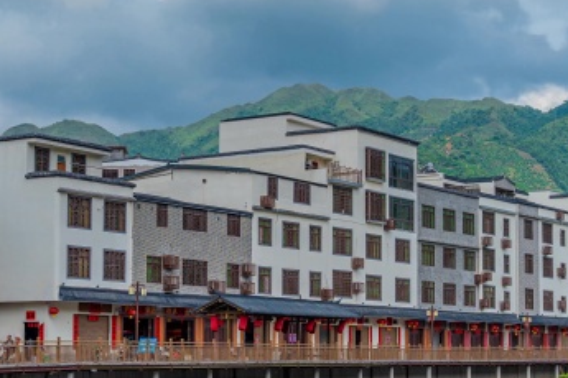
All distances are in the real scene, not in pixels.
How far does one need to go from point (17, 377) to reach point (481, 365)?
115 ft

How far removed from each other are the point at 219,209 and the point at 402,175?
1780 cm

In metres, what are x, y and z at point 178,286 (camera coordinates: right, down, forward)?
(-5.39, 5.01, 60.75)

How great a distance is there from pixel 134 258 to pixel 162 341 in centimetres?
459

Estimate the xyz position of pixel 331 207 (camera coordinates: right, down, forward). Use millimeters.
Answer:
(2821, 1130, 70947)

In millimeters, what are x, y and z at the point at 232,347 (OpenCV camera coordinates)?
(-2344, 7314, 54638)

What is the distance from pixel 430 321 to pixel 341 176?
1212cm

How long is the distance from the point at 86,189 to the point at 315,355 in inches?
561

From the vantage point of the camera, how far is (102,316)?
57.1m

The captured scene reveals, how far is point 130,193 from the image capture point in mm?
58162

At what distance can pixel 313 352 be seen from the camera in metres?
59.9

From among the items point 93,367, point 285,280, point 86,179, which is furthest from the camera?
point 285,280

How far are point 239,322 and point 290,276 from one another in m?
6.03

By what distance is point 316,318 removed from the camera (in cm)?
6764

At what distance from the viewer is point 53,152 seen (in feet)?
191

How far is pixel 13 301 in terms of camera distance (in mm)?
55611

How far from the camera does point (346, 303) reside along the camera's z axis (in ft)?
235

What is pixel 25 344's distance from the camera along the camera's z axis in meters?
47.1

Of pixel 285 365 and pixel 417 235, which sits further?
pixel 417 235

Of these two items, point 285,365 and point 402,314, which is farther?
point 402,314

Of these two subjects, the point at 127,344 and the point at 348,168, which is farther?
the point at 348,168

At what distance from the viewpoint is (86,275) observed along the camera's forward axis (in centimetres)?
5590

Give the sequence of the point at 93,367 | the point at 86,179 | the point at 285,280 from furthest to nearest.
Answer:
the point at 285,280, the point at 86,179, the point at 93,367
